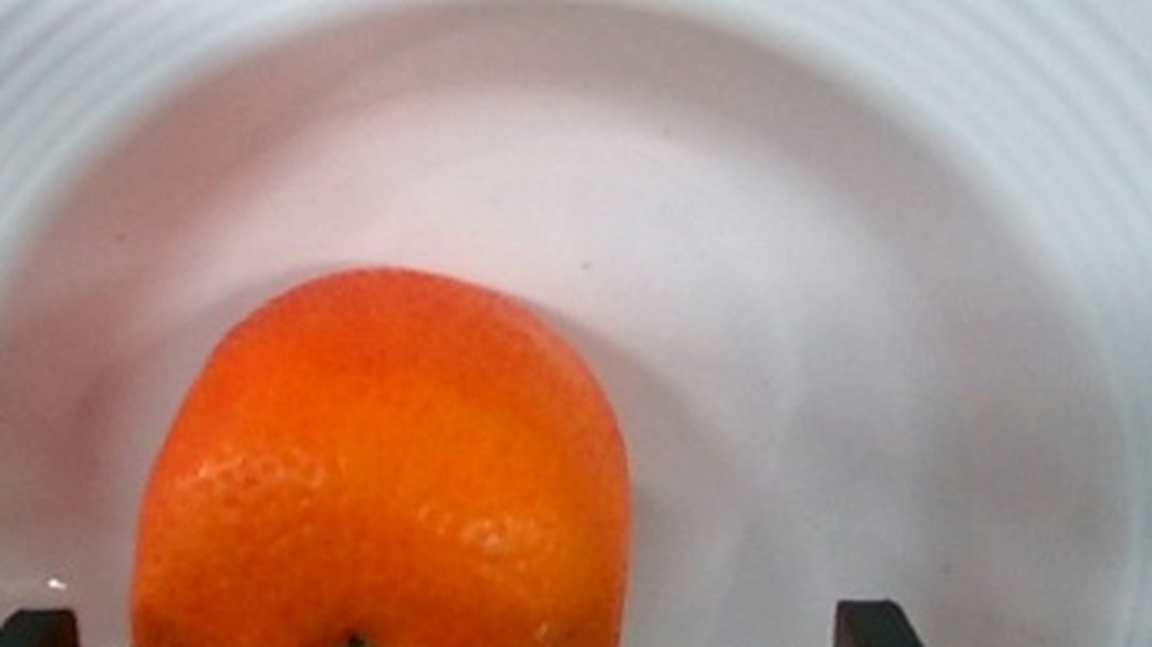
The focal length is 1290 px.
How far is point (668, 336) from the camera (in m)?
0.186
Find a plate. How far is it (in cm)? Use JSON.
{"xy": [649, 31], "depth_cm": 16.3}
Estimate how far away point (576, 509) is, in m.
0.147
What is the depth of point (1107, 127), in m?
0.158
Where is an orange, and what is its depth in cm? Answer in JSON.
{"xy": [383, 535], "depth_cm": 13.8}
